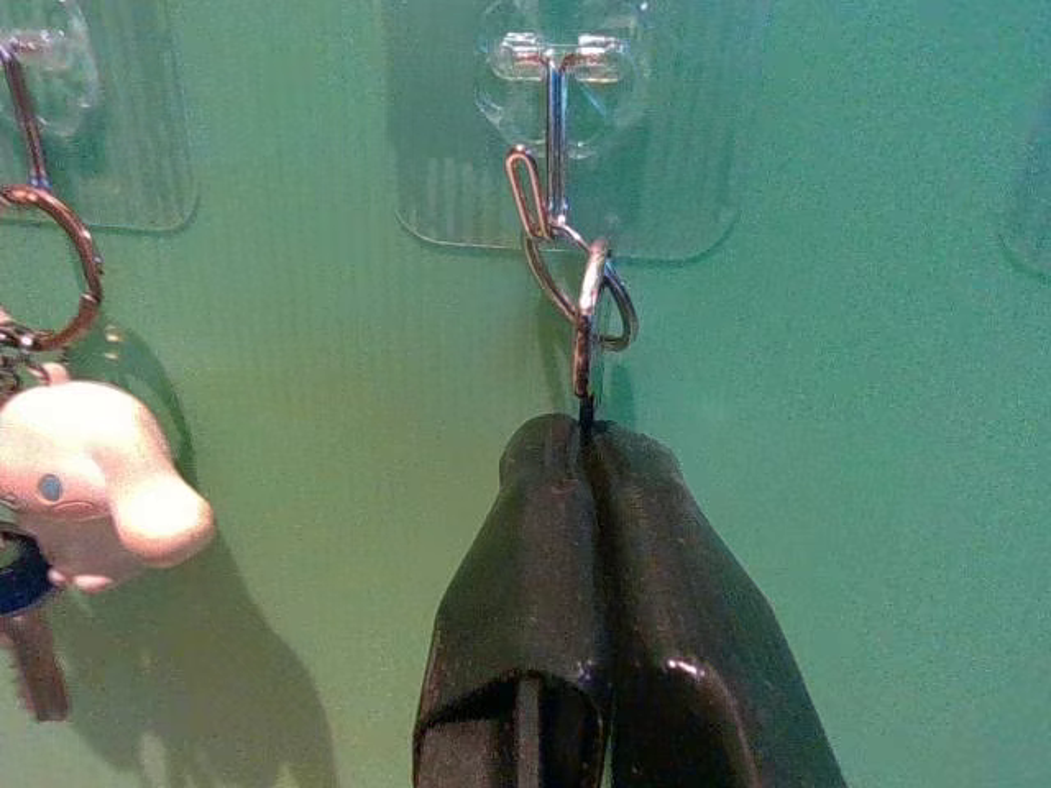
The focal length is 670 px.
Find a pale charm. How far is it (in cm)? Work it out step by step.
Location: (91, 483)
Endpoints: (22, 526), (165, 436)
Span in pixels = sqrt((165 - 22)**2 + (526 - 436)**2) = 169 px
Actual span ~ 3.3 cm
Depth = focal length * actual span / span in pixels = 670 * 3.3 / 169 = 13.1 cm
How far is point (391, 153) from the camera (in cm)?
11.0
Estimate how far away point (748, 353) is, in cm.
11.3
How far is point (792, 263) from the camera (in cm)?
10.7
